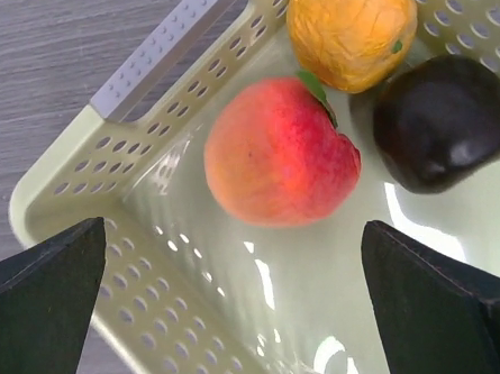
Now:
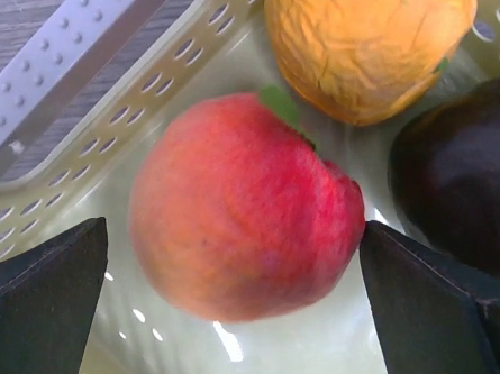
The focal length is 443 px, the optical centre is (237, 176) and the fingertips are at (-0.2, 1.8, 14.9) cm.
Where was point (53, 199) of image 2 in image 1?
[146, 148]
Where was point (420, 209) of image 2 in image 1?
[390, 141]
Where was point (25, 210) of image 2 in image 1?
[131, 149]
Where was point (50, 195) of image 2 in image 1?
[145, 143]
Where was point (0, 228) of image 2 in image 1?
[117, 158]
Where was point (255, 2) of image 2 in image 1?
[280, 18]
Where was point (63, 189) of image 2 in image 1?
[153, 141]
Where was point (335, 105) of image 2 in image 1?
[331, 74]
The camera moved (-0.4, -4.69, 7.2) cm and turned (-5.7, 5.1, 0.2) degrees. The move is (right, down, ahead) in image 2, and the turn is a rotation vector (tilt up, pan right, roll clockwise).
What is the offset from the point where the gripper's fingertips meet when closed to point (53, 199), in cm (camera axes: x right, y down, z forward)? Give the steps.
In image 1: (146, 148)
Lens distortion: small
Corrected for the turn = (146, 148) rotated by (5.7, -5.1, -0.2) degrees = (103, 103)
Shift in y = 103 - 199 = -96 px
Pixels from centre = 103 - 176 = -73 px
Depth = (focal length * move down - pixels from centre * move ahead) / shift = (443 * (-4.69) - (-73) * 7.2) / (-96) = (-2077.67 - (-525.6)) / (-96) = -1552.07 / (-96) = 16.2 cm
Right of the camera = (x - centre x) * depth / focal length = (53 - 237) * 16.2 / 443 = -6.7 cm
Down from the camera = (y - centre y) * depth / focal length = (199 - 176) * 16.2 / 443 = 0.8 cm
From the fingertips = (right, down, depth) - fingertips = (-6.7, 0.8, 16.2) - (-0.2, 1.8, 14.9) = (-6.5, -1.0, 1.3) cm
Between the fingers? no
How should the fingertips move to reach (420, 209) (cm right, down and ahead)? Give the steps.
In image 1: (390, 141)
Lens distortion: small
Corrected for the turn = (390, 141) rotated by (5.7, -5.1, -0.2) degrees = (348, 97)
Shift in y = 97 - 209 = -112 px
Pixels from centre = 97 - 176 = -79 px
Depth = (focal length * move down - pixels from centre * move ahead) / shift = (443 * (-4.69) - (-79) * 7.2) / (-112) = (-2077.67 - (-568.8)) / (-112) = -1508.87 / (-112) = 13.5 cm
Right of the camera = (x - centre x) * depth / focal length = (420 - 237) * 13.5 / 443 = 5.6 cm
Down from the camera = (y - centre y) * depth / focal length = (209 - 176) * 13.5 / 443 = 1.0 cm
From the fingertips = (right, down, depth) - fingertips = (5.6, 1.0, 13.5) - (-0.2, 1.8, 14.9) = (5.8, -0.8, -1.4) cm
Between the fingers? no
